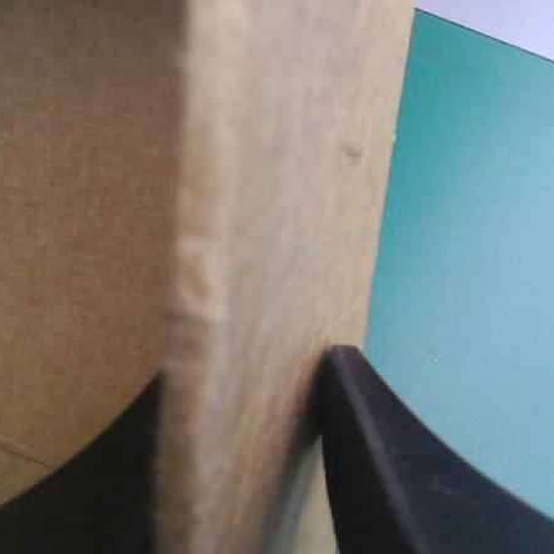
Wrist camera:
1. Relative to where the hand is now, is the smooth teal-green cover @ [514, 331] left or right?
Should be right.
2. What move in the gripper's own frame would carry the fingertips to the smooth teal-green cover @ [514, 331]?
Move the gripper 6.5 in to the right, 5.3 in down and 10.1 in forward.
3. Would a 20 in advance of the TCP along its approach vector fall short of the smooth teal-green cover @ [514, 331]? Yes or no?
No.
